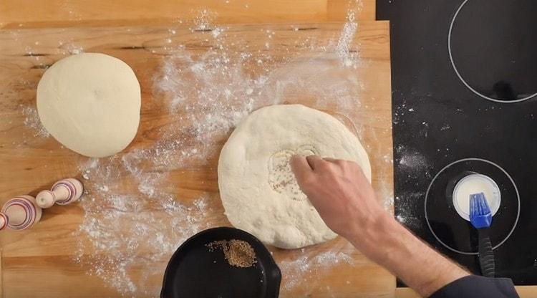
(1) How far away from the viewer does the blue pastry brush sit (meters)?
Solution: 1.22 m
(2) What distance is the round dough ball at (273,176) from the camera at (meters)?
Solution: 1.18 m
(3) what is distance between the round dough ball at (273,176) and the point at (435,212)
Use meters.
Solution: 0.30 m
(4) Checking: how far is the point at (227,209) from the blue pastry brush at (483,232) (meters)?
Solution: 0.44 m
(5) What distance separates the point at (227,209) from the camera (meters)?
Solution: 1.18 m
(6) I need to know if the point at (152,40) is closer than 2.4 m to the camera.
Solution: yep
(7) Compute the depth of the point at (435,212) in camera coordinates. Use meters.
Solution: 1.25 m
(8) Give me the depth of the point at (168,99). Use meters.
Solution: 1.21 m
